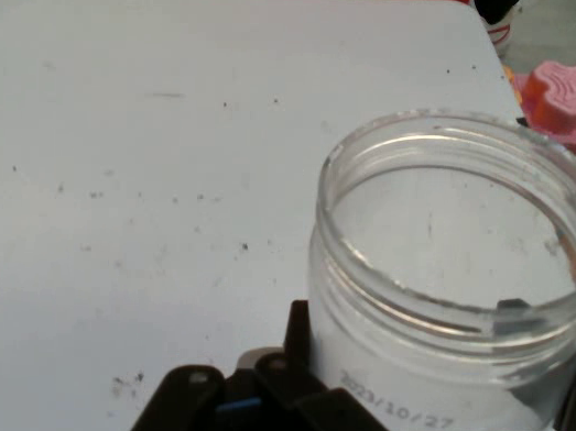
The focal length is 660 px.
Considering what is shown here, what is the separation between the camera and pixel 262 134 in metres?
0.53

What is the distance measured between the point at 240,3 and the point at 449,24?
0.675ft

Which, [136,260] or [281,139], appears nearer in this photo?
[136,260]

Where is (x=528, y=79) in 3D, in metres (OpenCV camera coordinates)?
(0.350, -0.199, 0.981)

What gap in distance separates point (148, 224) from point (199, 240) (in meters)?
0.04

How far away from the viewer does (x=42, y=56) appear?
22.70 inches

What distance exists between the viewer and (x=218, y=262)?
441 millimetres

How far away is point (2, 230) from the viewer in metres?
0.45

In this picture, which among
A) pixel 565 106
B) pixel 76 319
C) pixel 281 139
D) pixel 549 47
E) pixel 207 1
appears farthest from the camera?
pixel 549 47

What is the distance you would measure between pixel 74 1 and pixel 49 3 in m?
0.02

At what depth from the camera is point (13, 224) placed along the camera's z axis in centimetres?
44.9

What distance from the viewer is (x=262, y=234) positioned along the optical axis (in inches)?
18.09

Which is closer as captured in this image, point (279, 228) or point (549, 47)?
point (279, 228)

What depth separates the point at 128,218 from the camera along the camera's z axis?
46.0 centimetres

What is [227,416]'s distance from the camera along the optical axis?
0.13 meters

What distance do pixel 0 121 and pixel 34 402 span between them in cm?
24.6

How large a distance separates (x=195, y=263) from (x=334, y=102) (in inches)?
8.06

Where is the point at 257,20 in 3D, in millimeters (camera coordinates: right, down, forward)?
(-29, -187, 640)

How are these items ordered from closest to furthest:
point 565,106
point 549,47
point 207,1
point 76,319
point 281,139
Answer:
1. point 76,319
2. point 281,139
3. point 207,1
4. point 565,106
5. point 549,47

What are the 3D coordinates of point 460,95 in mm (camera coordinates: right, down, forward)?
(150, -105, 583)

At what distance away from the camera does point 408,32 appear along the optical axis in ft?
2.11

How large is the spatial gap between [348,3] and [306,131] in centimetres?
20.3

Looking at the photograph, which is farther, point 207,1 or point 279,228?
point 207,1
